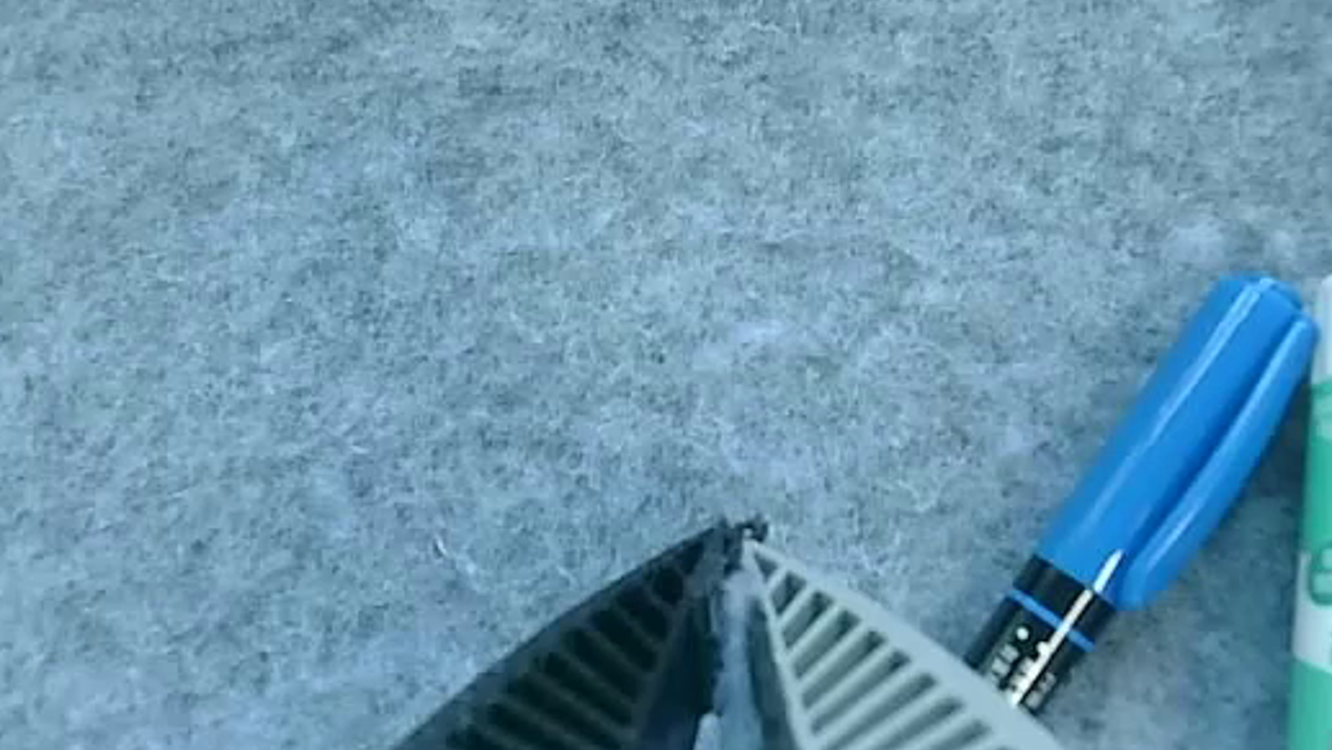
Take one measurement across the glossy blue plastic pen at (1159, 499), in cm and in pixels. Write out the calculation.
True size ≈ 1.3 cm
Endpoints: (1099, 458), (1209, 534)
Apparent size = √((1209 - 1099)² + (534 - 458)²) = 134 px
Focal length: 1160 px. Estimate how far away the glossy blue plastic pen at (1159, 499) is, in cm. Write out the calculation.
Distance from the camera = focal length · true size / apparent size = 1160 · 1.3 / 134 = 11.3 cm
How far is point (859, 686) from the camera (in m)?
0.103
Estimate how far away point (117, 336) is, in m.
0.173
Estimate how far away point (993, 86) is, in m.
0.158
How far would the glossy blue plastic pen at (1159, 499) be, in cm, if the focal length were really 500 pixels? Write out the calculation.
Distance from the camera = focal length · true size / apparent size = 500 · 1.3 / 134 = 4.9 cm
